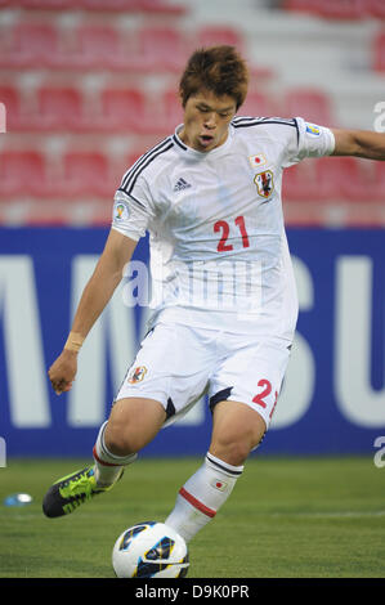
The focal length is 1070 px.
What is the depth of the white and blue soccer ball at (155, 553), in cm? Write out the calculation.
Opposite edges: (112, 549), (188, 549)
Actual span ≈ 26.6 cm
Apparent span = 188 - 112 = 76 px
Distance = focal length · actual span / apparent span = 1070 · 26.6 / 76 = 374.5 cm
